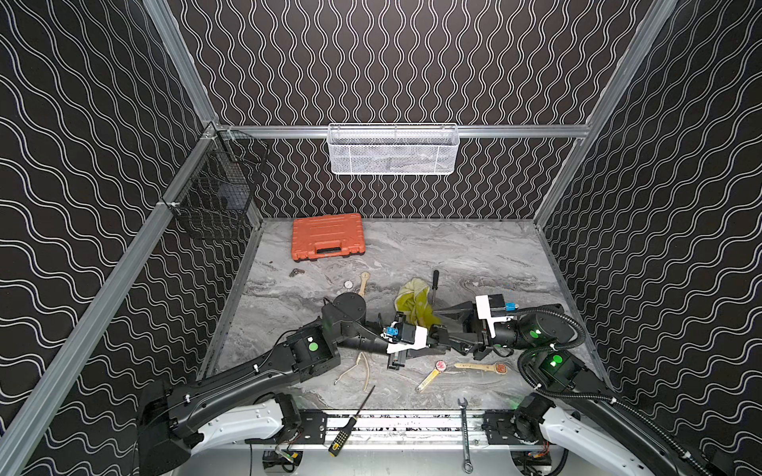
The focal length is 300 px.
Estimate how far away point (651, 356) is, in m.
0.724
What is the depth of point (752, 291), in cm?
52.2
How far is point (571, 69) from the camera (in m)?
0.833
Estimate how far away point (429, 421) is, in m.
0.779
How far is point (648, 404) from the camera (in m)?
0.737
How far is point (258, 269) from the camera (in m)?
1.075
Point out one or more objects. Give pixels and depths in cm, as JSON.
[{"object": "black wire basket", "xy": [212, 197], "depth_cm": 96.3}, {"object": "red plastic tool case", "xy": [341, 235], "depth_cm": 111.7}, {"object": "black yellow screwdriver", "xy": [340, 441], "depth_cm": 72.0}, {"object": "yellow strap red dial watch", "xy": [440, 366], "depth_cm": 85.7}]
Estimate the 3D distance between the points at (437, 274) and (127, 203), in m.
0.873
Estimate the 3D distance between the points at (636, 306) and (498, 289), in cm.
36.5
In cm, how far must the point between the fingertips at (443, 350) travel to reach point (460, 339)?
4.0
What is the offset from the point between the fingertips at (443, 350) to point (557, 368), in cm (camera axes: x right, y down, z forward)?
20.0, 2.6, -1.9
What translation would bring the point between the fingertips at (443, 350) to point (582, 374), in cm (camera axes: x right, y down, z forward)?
24.0, 3.2, -2.9
